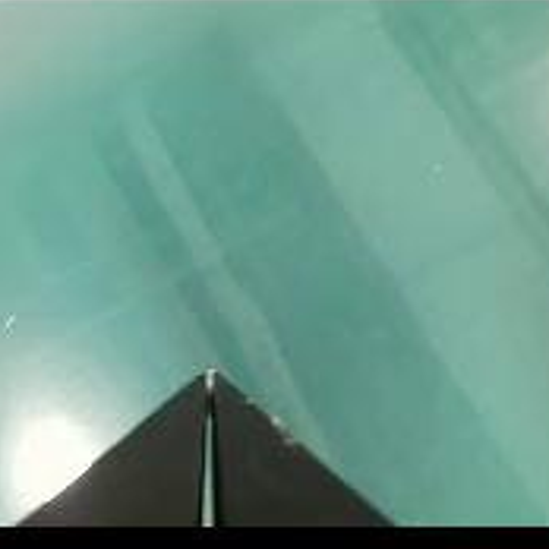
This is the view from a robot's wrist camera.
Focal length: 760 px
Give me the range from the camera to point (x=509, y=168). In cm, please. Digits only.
49.7
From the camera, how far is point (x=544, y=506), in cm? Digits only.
45.1
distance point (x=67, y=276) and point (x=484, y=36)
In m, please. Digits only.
0.316
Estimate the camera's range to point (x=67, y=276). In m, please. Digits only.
0.469
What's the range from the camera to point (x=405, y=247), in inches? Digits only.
18.9
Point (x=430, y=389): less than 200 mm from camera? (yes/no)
no
